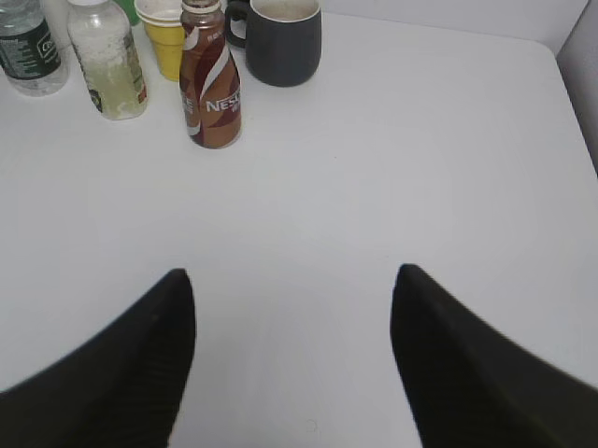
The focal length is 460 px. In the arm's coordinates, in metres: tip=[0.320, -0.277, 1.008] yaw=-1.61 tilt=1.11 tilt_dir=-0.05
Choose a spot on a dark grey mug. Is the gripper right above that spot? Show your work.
Dark grey mug: pixel (278, 38)
Where the gripper would land: below the image
Offset right in the image: about -0.006 m
Offset up in the image: about 0.392 m
Image right, in the arm's axes = (cos(yaw), sin(yaw)) = (cos(-1.61), sin(-1.61)) = (-0.039, -0.999)
Image up, in the arm's axes = (-sin(yaw), cos(yaw)) = (0.999, -0.039)
Move = offset right * image right + offset up * image up = -0.006 * (-0.039, -0.999) + 0.392 * (0.999, -0.039) = (0.392, -0.009) m
Goal = tip + move = (0.320, -0.277) + (0.392, -0.009) = (0.712, -0.286) m
Length of the move = sqrt(0.392^2 + (-0.009)^2) = 0.392 m
Lined up (within 0.02 m)? 0.392 >= 0.02, so no
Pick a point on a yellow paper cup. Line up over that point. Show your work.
Yellow paper cup: pixel (166, 32)
Where the gripper would land: below the image
Offset right in the image: about -0.122 m
Offset up in the image: about 0.390 m
Image right, in the arm's axes = (cos(yaw), sin(yaw)) = (cos(-1.61), sin(-1.61)) = (-0.039, -0.999)
Image up, in the arm's axes = (-sin(yaw), cos(yaw)) = (0.999, -0.039)
Move = offset right * image right + offset up * image up = -0.122 * (-0.039, -0.999) + 0.390 * (0.999, -0.039) = (0.394, 0.107) m
Goal = tip + move = (0.320, -0.277) + (0.394, 0.107) = (0.714, -0.170) m
Length of the move = sqrt(0.394^2 + 0.107^2) = 0.408 m
Lined up to begin with (within 0.02 m)? 0.408 >= 0.02, so no
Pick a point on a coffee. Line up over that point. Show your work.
Coffee: pixel (210, 78)
Where the gripper would land: below the image
Offset right in the image: about -0.066 m
Offset up in the image: about 0.290 m
Image right, in the arm's axes = (cos(yaw), sin(yaw)) = (cos(-1.61), sin(-1.61)) = (-0.039, -0.999)
Image up, in the arm's axes = (-sin(yaw), cos(yaw)) = (0.999, -0.039)
Move = offset right * image right + offset up * image up = -0.066 * (-0.039, -0.999) + 0.290 * (0.999, -0.039) = (0.292, 0.055) m
Goal = tip + move = (0.320, -0.277) + (0.292, 0.055) = (0.612, -0.222) m
Length of the move = sqrt(0.292^2 + 0.055^2) = 0.297 m
Lined up to begin with (within 0.02 m)? 0.297 >= 0.02, so no
